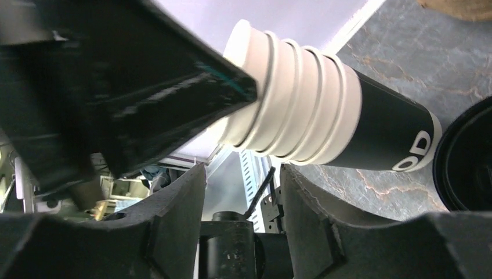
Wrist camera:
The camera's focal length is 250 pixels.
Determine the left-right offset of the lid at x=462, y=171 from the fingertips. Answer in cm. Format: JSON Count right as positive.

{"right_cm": 14.3}

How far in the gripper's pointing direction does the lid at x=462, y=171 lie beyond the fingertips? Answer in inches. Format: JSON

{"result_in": 0.2}

